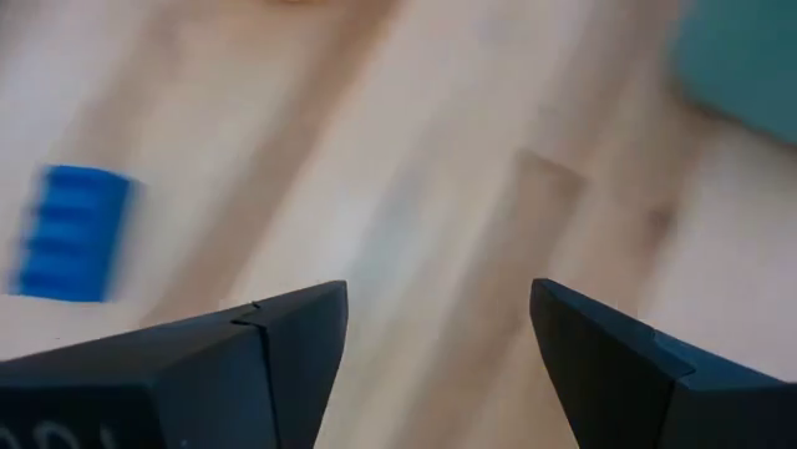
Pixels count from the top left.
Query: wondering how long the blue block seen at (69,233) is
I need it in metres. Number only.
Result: 0.066
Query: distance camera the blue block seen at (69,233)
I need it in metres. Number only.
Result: 0.194
